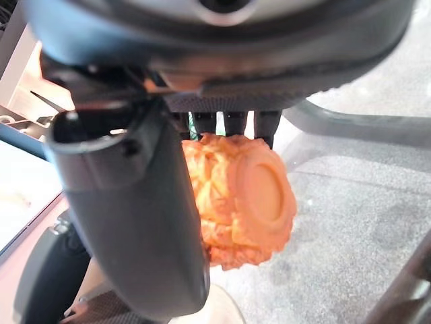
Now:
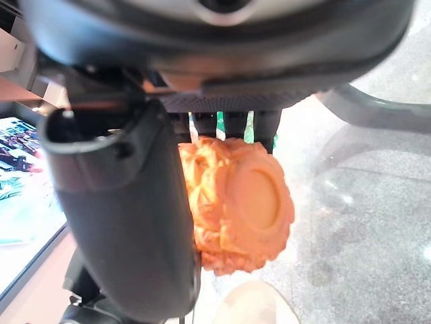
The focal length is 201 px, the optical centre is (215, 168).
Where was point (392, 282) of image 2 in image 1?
[341, 276]
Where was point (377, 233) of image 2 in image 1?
[328, 231]
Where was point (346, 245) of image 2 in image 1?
[302, 244]
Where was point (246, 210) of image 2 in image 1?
moved
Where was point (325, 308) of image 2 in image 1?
[285, 306]
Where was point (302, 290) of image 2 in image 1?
[264, 290]
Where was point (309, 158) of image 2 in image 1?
hidden
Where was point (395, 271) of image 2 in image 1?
[344, 266]
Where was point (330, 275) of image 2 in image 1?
[288, 273]
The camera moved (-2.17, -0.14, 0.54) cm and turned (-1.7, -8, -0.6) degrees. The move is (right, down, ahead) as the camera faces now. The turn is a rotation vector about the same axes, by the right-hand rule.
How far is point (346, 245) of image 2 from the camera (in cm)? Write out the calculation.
In image 1: (302, 244)
Lens distortion: small
With the camera's turn undone = (302, 244) rotated by (1.7, 8, 0.6) degrees = (336, 244)
Disparity in x = 336 - 346 = -10 px
Pixels from centre = 336 - 215 = 121 px
Depth = (focal length × move right - pixels from centre × move ahead) / disparity = (201 × (-2.17) - 121 × 0.54) / (-10) = (-436.17 - 65.34) / (-10) = -501.51 / (-10) = 50.2 cm
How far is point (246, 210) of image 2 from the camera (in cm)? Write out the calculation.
In image 1: it moved, so can't triangulate
Depth by eye ≈ 10.0 cm
